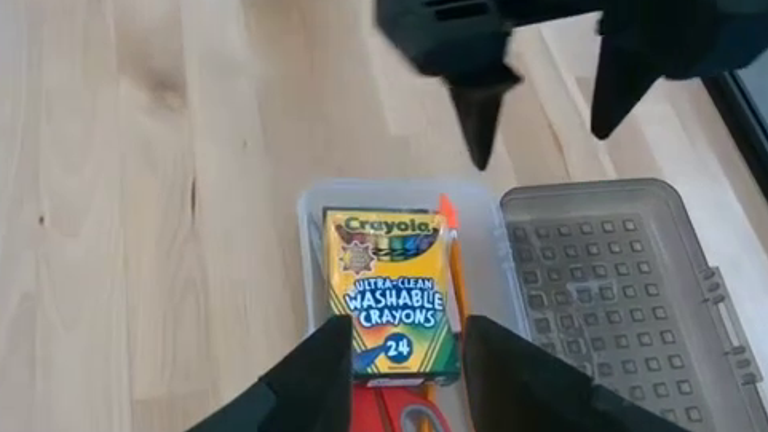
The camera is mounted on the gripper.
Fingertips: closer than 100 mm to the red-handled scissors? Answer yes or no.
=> no
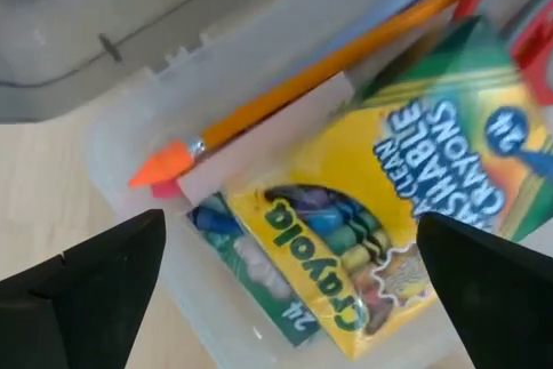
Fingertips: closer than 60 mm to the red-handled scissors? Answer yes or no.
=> no
